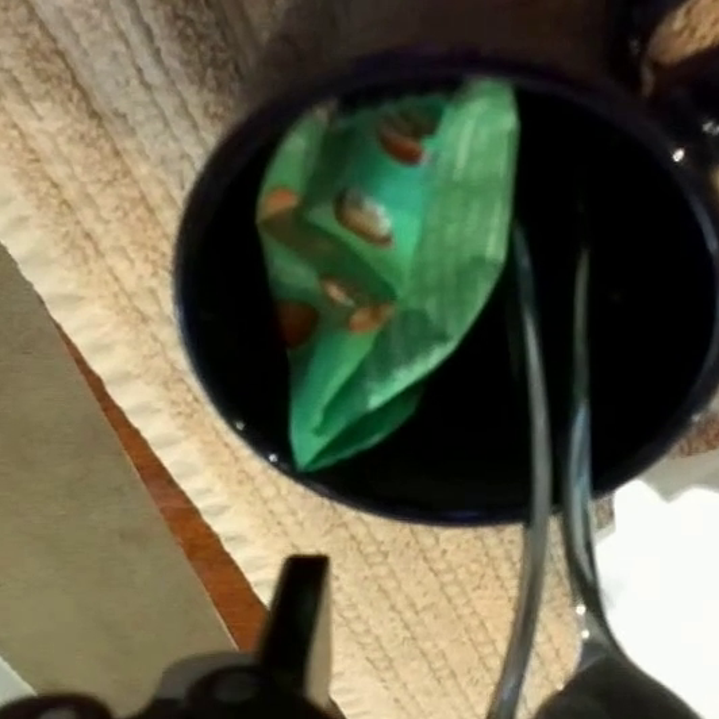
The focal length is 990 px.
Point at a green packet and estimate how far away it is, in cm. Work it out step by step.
Location: (402, 253)
Edges: (272, 294), (506, 257)
Span in the image = sqrt((506 - 272)^2 + (294 - 257)^2) = 237 px
Actual span: about 3.9 cm
Distance = focal length * actual span / span in the image = 990 * 3.9 / 237 = 16.3 cm
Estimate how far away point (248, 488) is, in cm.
30.9
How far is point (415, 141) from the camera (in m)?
0.134
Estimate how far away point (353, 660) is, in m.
0.357
